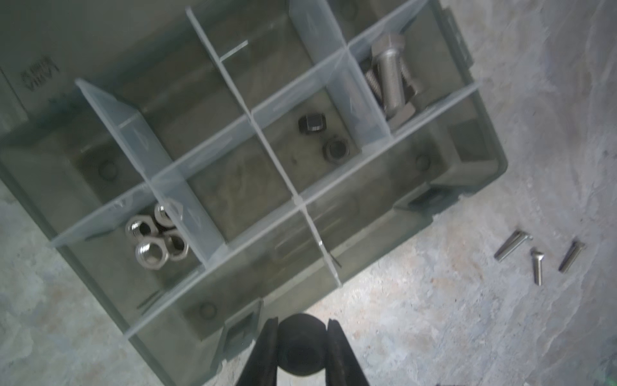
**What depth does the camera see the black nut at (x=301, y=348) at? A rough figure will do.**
82mm.

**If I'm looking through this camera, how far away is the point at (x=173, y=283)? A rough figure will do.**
193mm.

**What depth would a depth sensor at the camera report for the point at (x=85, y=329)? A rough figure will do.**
190mm.

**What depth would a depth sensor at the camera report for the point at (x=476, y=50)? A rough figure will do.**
203mm.

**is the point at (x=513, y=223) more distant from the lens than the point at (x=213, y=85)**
Yes.

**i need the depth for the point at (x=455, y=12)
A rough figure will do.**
196mm.

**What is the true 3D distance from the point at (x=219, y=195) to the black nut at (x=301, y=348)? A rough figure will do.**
139mm.

